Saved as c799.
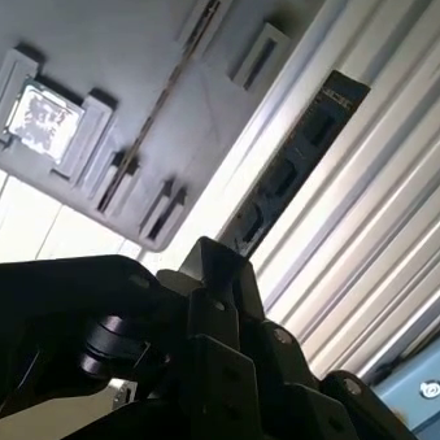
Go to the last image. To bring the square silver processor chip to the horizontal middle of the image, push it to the right.
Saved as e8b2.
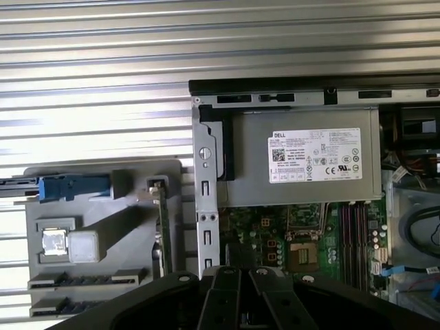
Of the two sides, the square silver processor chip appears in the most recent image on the left.
